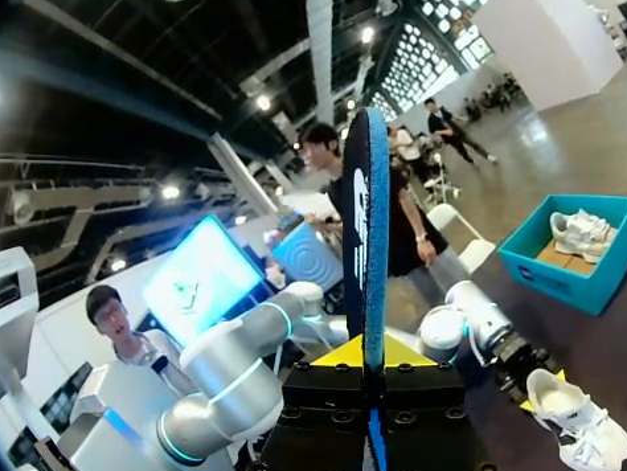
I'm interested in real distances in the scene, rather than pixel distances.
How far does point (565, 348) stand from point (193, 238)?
2225mm

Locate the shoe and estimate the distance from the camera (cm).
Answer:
(578, 426), 20.1 cm

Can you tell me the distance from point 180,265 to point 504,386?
7.242 ft

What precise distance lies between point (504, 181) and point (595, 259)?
139.24 inches

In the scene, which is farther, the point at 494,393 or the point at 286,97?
the point at 286,97

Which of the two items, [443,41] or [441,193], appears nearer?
[441,193]

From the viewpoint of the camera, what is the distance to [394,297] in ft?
10.01

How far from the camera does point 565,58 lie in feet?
9.17

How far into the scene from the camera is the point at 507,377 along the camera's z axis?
0.42m

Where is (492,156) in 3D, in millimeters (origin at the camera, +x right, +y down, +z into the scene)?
(3334, -1538, 4333)

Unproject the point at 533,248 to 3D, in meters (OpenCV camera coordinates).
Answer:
(0.711, 0.044, 0.701)

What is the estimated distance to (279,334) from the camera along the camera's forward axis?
554 mm

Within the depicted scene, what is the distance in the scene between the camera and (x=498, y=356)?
1.446 ft

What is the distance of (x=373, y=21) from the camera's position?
5578mm

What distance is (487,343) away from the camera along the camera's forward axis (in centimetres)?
48.8

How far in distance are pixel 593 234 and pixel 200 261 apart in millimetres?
2291

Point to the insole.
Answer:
(369, 228)

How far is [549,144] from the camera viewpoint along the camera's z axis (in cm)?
291.6

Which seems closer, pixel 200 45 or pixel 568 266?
pixel 568 266
